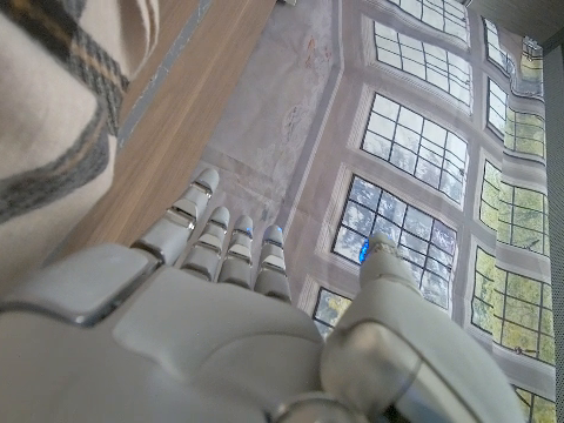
The spot at pixel x=528, y=148 farther than the spot at pixel x=75, y=188 by?
~27.0 inches
What is the Euclidean distance between the spot at pixel x=160, y=49 and the spot at pixel x=27, y=160?
~6.9 inches
How far into the scene is the spot at pixel x=283, y=143, counting from the camera?
~21.9 inches
Do you think the spot at pixel x=160, y=49 or the spot at pixel x=418, y=58 is closer to the camera?
the spot at pixel x=160, y=49
The spot at pixel x=528, y=148 is how far from the spot at pixel x=109, y=235?
~40.9 inches
How much distance separates the camera from the spot at pixel x=109, y=235?
~9.7 inches
Please determine how far apart the spot at pixel x=75, y=188 and the spot at pixel x=418, y=58 are.
~34.7 inches
